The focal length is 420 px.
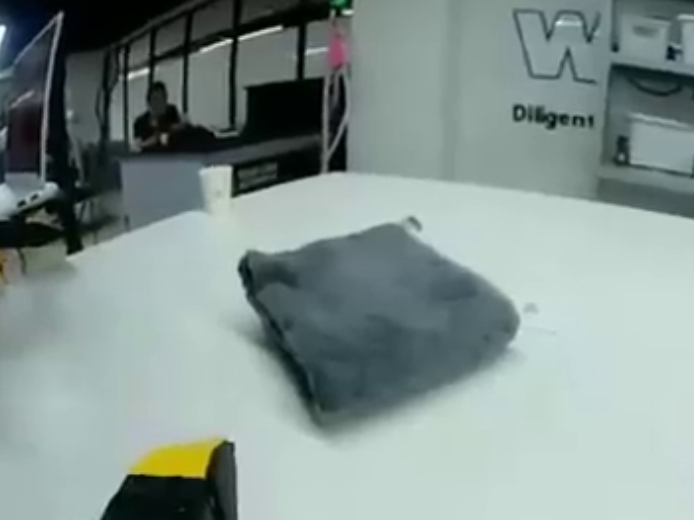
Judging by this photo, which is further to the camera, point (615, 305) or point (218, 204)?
point (218, 204)

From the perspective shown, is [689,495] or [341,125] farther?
[341,125]

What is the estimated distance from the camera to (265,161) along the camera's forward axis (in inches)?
99.81

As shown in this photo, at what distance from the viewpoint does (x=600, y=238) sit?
59.0cm

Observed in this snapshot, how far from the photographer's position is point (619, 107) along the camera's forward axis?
1.959 m

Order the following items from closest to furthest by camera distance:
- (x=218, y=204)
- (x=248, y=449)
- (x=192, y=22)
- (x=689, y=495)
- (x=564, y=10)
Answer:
1. (x=689, y=495)
2. (x=248, y=449)
3. (x=218, y=204)
4. (x=564, y=10)
5. (x=192, y=22)

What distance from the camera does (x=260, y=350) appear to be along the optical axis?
35.6 centimetres

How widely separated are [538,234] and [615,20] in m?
2.152

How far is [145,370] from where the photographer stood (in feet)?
1.086

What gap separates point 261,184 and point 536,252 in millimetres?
2180

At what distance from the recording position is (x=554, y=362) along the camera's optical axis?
302 millimetres

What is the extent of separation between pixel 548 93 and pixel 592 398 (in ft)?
8.110

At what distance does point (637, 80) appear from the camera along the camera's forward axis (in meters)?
1.838

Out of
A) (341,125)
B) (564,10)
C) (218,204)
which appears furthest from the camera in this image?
(341,125)

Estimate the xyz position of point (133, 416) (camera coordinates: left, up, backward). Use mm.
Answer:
(170, -114, -274)

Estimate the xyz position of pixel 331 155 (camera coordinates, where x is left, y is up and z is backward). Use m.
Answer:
(0.130, 0.731, -2.894)

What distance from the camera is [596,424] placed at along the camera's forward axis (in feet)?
0.753

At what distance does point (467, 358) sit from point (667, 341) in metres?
0.209

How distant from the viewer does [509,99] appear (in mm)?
2345

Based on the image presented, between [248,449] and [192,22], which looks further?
[192,22]

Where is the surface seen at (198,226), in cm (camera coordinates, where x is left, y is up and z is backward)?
(28.0, 6.0, -74.4)

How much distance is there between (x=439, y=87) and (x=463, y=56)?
0.893 feet

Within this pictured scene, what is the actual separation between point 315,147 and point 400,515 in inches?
113.76
